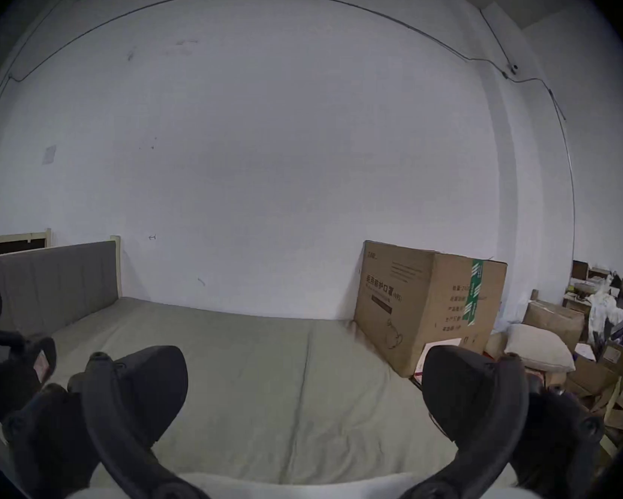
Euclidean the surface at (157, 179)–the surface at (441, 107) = 6.8 ft
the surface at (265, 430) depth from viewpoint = 1.3 ft
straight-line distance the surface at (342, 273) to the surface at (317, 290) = 0.6 ft
